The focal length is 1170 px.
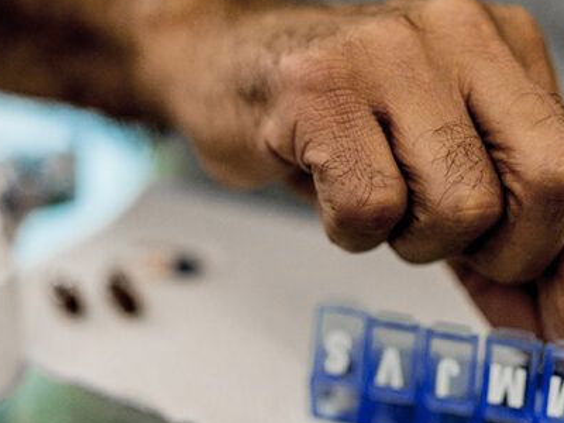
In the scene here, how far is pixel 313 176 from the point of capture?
0.45 m

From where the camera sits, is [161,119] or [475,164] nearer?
[475,164]

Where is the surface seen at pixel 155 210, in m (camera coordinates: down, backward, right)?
(0.00, -0.68, -0.07)

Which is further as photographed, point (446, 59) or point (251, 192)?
point (251, 192)

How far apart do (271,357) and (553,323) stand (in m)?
0.14

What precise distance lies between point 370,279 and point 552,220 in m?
0.19

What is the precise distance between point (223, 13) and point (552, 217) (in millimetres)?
268

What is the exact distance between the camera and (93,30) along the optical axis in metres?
0.74

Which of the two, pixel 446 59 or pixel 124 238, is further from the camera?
pixel 124 238

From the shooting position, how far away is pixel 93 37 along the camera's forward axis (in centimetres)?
74

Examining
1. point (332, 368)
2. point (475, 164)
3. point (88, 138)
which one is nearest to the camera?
point (475, 164)

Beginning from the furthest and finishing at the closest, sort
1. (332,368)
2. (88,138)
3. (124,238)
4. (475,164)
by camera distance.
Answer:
(88,138)
(124,238)
(332,368)
(475,164)

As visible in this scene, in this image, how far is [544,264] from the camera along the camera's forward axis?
0.47 m

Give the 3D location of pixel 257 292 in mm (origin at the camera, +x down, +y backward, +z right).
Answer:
(42, -611, -13)

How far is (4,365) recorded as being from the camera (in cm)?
52

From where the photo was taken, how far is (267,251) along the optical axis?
2.12ft

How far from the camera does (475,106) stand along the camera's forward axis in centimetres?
44

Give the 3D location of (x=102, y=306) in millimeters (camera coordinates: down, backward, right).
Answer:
(49, -595, -92)

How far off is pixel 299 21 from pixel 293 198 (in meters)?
0.23

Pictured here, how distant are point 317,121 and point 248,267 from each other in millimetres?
197

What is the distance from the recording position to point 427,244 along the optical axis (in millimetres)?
453

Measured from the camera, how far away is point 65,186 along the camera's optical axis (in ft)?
2.29

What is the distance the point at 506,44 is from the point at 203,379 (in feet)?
0.68
